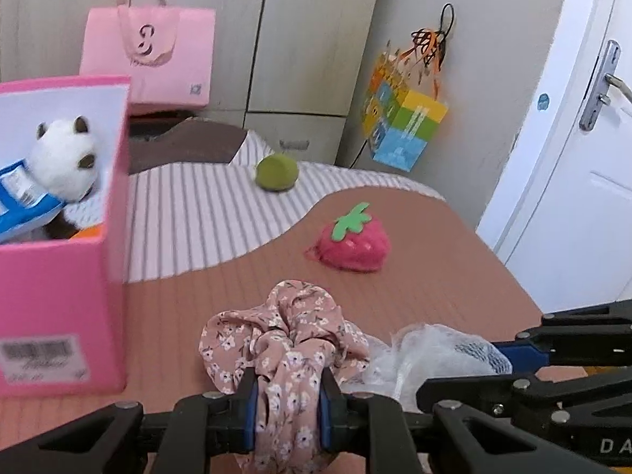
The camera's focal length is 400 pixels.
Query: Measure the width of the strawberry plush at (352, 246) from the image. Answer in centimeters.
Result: 6.1 cm
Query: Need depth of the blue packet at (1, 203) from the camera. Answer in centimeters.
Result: 24.6 cm
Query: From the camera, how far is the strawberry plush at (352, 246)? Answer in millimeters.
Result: 328 mm
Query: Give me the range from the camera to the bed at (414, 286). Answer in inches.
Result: 13.5 in
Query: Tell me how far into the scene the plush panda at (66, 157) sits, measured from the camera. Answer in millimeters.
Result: 298 mm
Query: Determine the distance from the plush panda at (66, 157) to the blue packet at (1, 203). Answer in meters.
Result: 0.076 m
